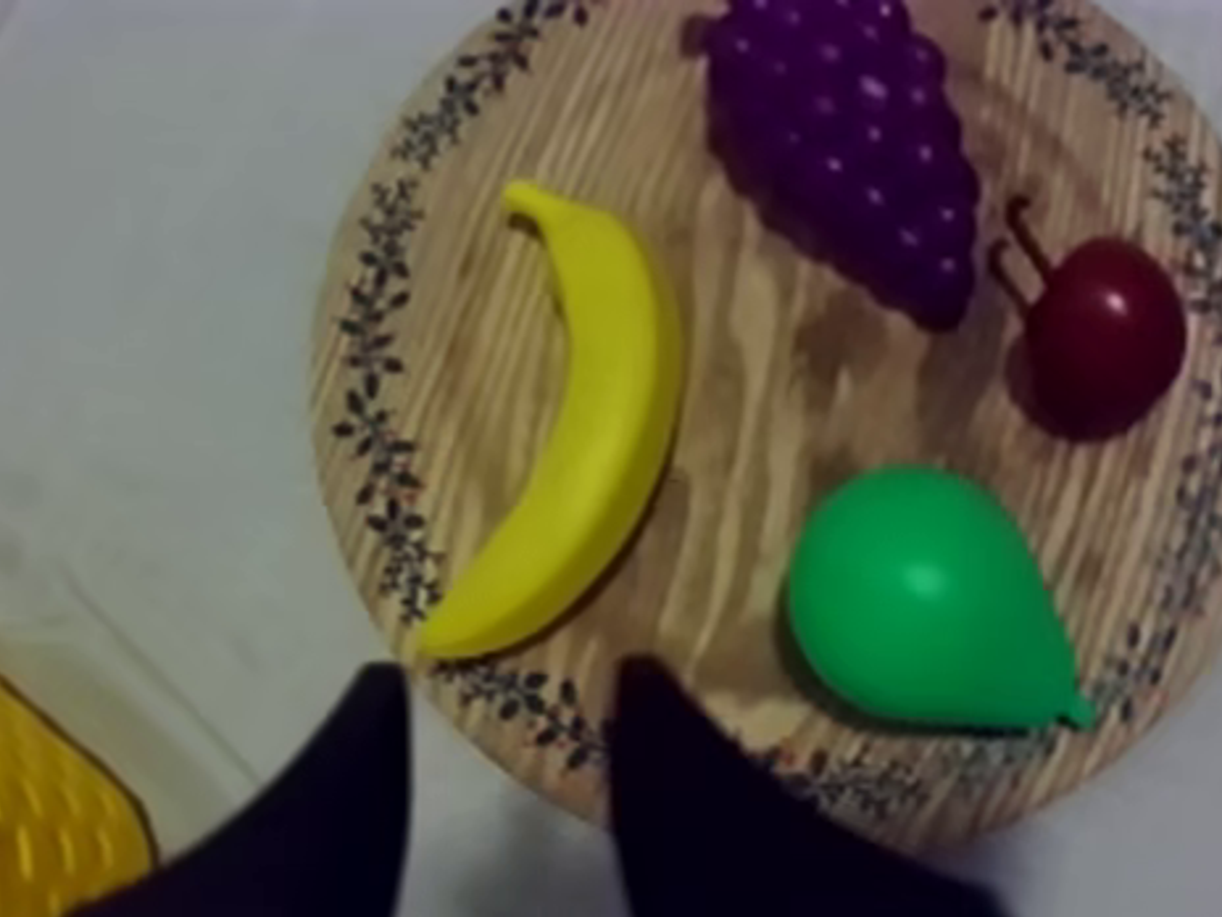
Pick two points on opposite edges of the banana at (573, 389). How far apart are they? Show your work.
Real span ≈ 13.6 cm
Opposite edges: (523, 644), (609, 215)
Span in the image = √((609 − 523)² + (644 − 215)²) = 438 px
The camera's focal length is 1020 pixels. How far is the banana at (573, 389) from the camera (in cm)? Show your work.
Distance = focal length × real span / span in the image = 1020 × 13.6 / 438 = 31.7 cm
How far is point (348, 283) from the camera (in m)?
0.358
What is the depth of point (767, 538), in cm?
30.8
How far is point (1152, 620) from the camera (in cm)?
25.0
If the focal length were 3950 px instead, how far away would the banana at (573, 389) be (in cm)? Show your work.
Distance = focal length × real span / span in the image = 3950 × 13.6 / 438 = 122.6 cm
